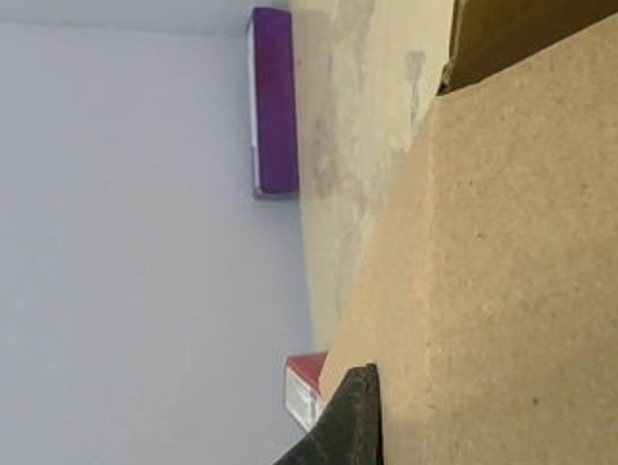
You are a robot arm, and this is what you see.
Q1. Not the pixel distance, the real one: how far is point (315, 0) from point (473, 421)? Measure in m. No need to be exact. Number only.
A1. 0.65

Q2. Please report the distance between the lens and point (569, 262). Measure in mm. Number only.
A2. 72

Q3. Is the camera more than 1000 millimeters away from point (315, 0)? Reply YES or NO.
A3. NO

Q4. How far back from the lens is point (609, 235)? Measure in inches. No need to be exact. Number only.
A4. 3

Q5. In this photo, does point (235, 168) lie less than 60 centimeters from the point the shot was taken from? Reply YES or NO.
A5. NO

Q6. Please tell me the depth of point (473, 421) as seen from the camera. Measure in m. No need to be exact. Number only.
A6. 0.07

